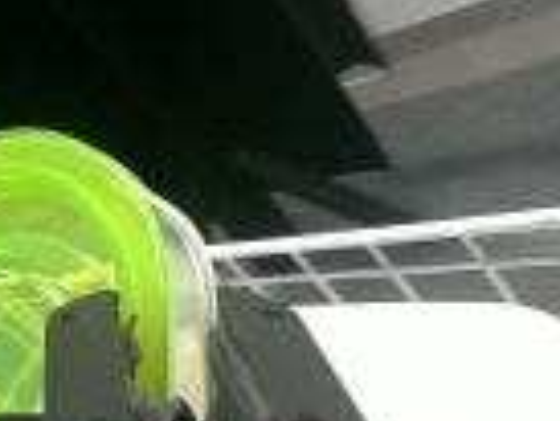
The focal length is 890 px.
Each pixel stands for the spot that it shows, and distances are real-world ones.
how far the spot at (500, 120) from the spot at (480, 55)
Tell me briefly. Estimated: 0.22 meters.
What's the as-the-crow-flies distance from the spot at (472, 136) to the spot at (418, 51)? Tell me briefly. 0.34 meters or so.
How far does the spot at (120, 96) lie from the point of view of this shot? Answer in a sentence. The camera is 1.35 meters from the spot at (120, 96).
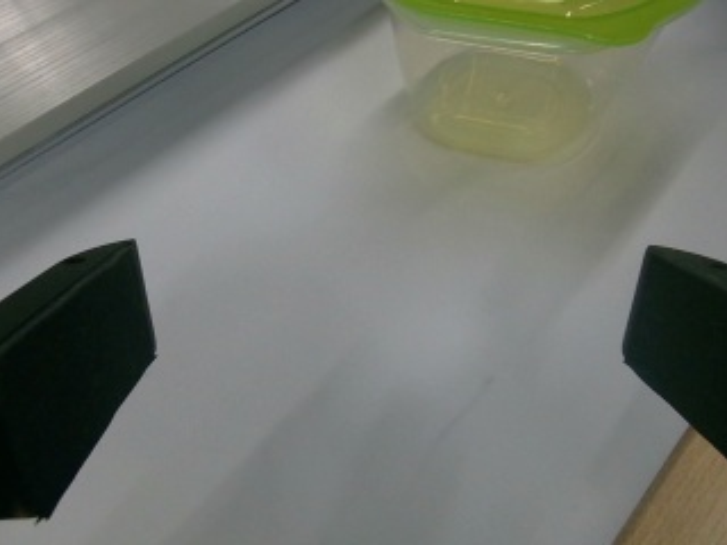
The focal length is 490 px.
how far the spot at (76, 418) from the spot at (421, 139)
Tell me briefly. Estimated: 0.16 meters.
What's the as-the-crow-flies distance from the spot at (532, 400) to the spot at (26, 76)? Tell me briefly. 0.24 meters or so.
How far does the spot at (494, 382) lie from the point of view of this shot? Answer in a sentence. The camera is 0.14 meters from the spot at (494, 382).
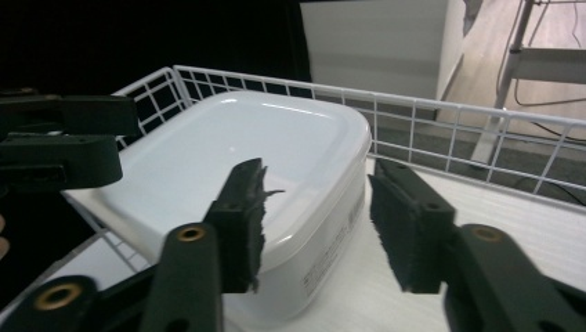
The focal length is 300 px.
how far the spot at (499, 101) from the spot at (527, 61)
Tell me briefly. Estimated: 0.20 meters.
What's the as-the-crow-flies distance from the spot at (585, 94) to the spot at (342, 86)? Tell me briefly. 1.27 meters or so.
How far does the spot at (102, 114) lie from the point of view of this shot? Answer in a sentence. The camera is 0.18 meters from the spot at (102, 114).
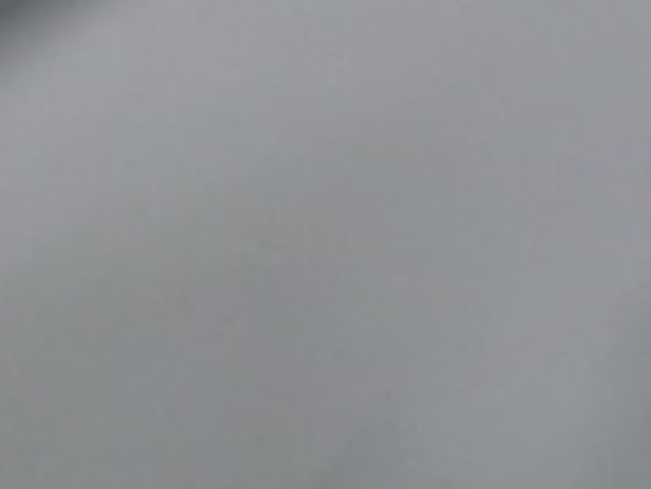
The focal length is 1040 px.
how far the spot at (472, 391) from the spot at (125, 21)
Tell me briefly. Estimated: 0.10 meters.
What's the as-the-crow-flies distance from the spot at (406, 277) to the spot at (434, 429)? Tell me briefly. 0.03 meters or so.
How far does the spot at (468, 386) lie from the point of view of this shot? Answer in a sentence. The camera is 0.15 meters from the spot at (468, 386).
